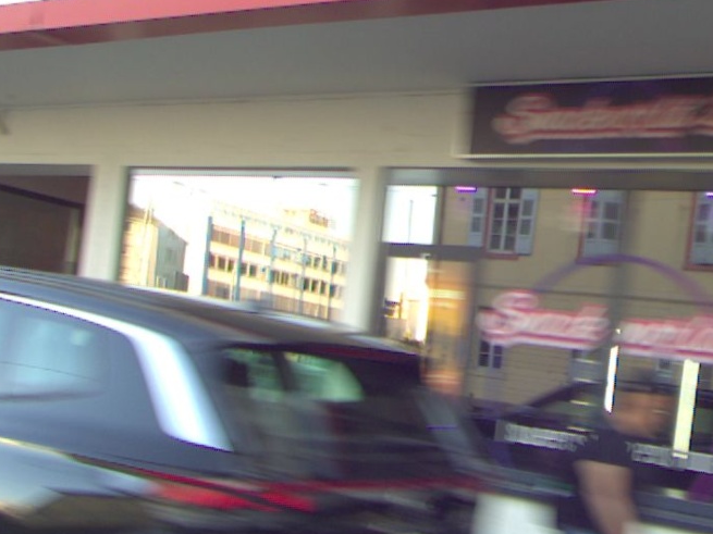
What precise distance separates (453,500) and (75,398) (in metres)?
1.25

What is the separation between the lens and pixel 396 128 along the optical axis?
8.07 metres

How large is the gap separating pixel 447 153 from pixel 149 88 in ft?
9.32

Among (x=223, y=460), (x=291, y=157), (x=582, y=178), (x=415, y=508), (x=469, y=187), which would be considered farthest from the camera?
(x=291, y=157)

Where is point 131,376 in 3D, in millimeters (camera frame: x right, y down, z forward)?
(-675, 330, 3378)

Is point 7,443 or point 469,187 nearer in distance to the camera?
point 7,443

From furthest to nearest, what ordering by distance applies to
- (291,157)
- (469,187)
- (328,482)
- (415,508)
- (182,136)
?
(182,136) > (291,157) > (469,187) > (415,508) > (328,482)

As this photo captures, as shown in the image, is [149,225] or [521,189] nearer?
[521,189]

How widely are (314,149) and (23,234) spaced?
8879 millimetres

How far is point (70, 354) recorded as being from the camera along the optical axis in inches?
145

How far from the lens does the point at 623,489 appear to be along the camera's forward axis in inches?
182

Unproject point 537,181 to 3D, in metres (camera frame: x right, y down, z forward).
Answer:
(1.23, -0.56, 7.28)

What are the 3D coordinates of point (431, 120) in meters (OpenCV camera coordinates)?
(0.57, -1.01, 7.94)

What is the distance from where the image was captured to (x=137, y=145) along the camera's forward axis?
992 cm

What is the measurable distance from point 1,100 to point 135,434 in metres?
8.32

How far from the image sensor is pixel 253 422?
3182 mm

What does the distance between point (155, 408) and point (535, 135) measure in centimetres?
452

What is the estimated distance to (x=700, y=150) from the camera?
6.39m

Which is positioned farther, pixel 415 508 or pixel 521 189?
pixel 521 189

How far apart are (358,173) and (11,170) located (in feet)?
14.8

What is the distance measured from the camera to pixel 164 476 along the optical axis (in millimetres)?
2978

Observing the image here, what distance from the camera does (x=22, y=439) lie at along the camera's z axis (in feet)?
10.7

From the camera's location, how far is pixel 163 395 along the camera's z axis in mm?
3213
